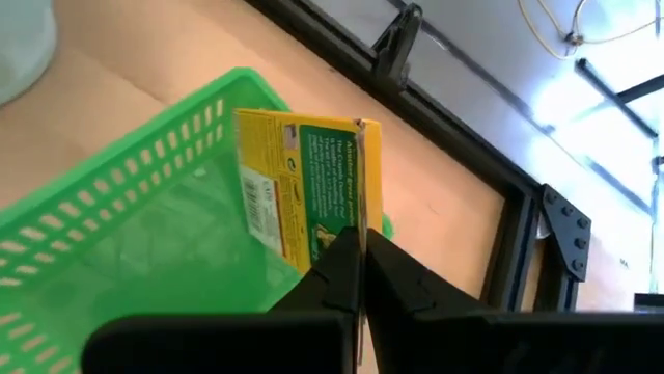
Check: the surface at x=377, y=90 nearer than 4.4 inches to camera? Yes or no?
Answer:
No.
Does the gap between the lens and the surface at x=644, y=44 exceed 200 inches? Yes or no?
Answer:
No.
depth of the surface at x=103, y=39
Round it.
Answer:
8 inches.
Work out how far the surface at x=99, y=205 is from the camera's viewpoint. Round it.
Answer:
6 inches.
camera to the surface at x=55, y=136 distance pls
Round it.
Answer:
7 inches.
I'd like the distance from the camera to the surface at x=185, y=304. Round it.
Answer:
7 inches.
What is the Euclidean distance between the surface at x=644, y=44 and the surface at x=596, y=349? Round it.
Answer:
138 inches.
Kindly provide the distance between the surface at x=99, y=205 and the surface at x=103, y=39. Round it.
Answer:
4 inches.
